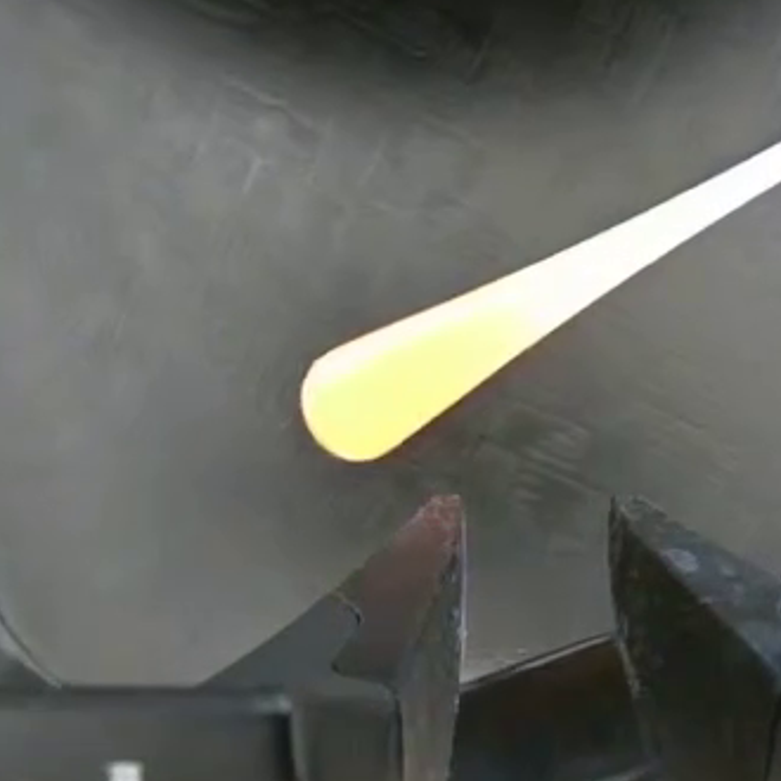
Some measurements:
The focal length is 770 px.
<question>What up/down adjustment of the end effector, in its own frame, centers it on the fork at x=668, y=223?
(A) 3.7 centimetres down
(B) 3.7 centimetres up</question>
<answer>B</answer>
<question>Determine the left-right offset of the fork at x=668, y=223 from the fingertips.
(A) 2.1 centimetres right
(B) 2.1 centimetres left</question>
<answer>A</answer>
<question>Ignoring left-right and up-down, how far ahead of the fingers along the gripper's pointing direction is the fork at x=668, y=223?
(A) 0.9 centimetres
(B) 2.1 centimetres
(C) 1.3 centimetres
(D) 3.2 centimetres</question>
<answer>D</answer>
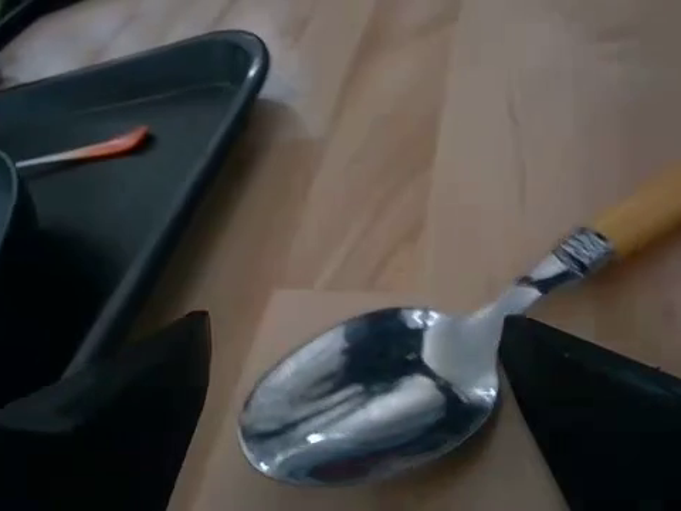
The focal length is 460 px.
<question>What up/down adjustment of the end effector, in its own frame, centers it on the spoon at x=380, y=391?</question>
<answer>1.4 centimetres down</answer>
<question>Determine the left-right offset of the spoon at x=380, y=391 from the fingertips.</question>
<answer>0.4 centimetres right</answer>
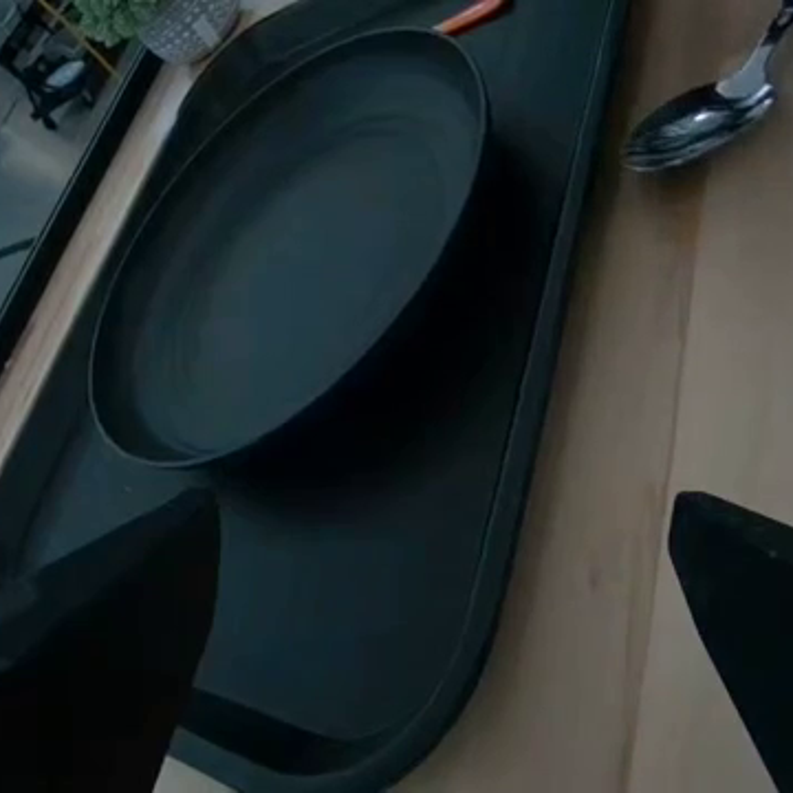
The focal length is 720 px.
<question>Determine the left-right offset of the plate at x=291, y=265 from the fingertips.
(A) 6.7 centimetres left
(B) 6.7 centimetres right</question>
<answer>A</answer>
